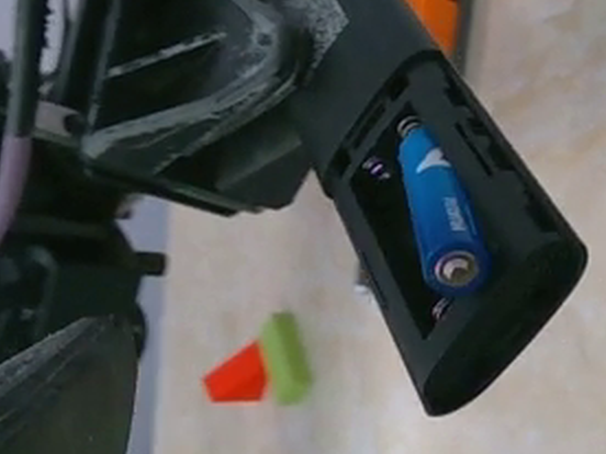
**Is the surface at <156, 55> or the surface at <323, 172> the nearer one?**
The surface at <323, 172> is closer.

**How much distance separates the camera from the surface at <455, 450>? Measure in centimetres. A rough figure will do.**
It's about 44 centimeters away.

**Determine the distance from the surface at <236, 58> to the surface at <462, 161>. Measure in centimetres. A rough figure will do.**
Straight line: 9 centimeters.

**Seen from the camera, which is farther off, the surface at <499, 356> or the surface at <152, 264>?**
The farther one is the surface at <152, 264>.

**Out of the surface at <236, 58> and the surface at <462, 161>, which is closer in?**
I'd say the surface at <462, 161>.

